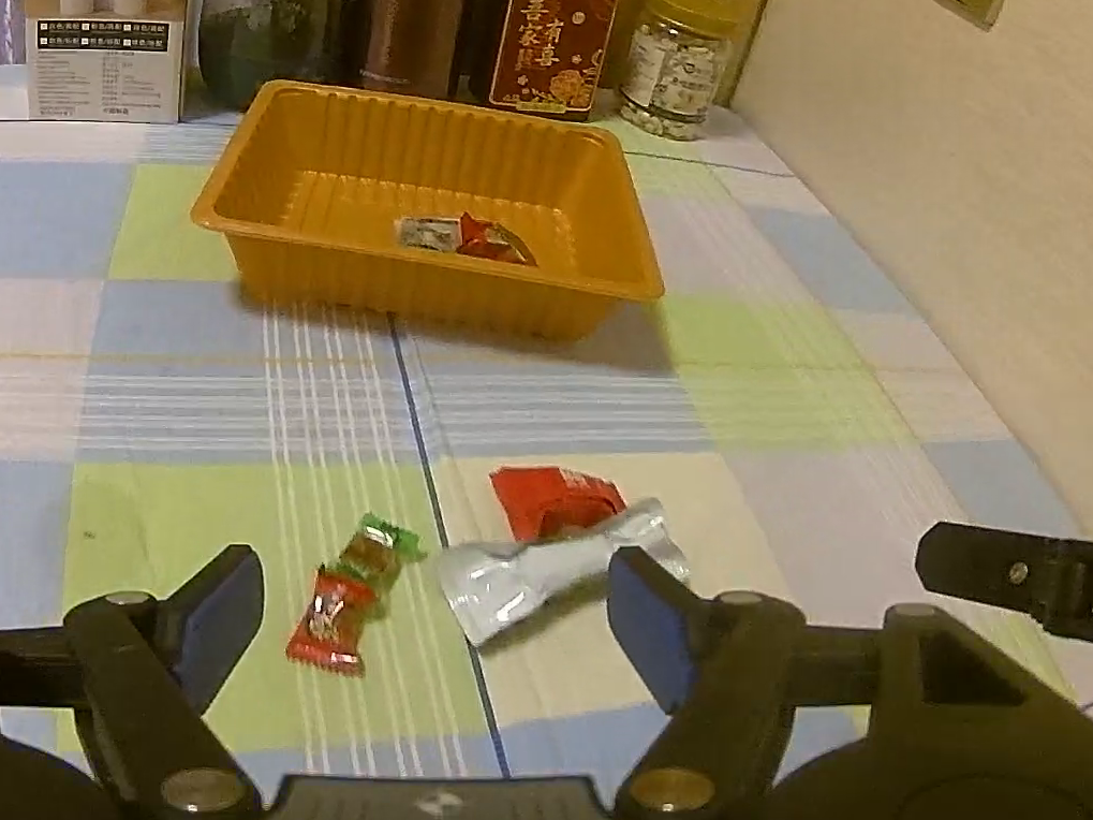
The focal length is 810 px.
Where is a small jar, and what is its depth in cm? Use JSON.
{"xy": [680, 63], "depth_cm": 72.5}
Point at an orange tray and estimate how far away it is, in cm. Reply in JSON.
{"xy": [353, 192], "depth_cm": 59.4}
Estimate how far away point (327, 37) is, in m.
0.65
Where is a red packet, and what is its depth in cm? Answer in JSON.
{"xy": [557, 503], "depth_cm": 37.4}
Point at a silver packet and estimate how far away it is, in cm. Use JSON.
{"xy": [551, 575], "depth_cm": 34.4}
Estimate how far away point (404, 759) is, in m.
0.29
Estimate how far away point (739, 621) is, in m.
0.09
